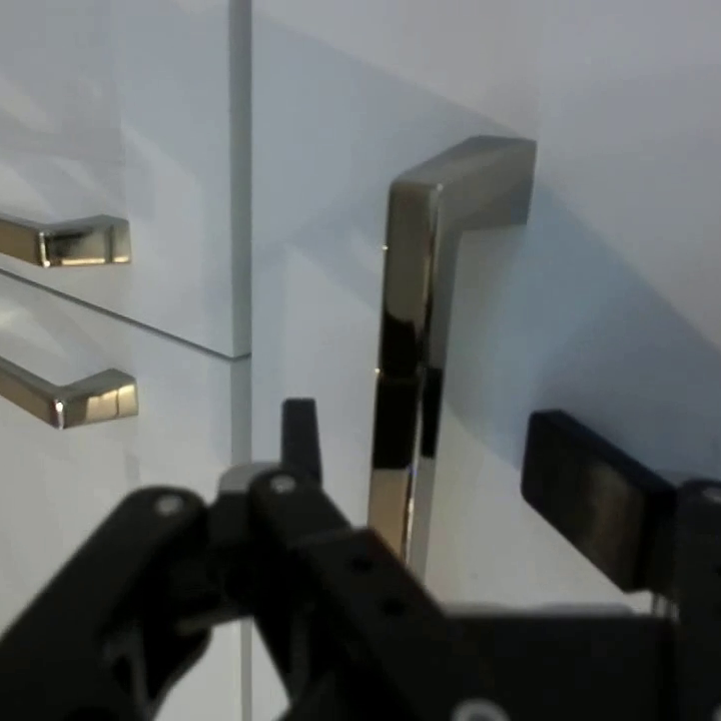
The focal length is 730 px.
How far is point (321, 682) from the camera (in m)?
0.086
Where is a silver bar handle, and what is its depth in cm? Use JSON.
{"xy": [462, 193], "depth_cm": 13.9}
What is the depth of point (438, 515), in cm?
19.0
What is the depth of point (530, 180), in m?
0.150
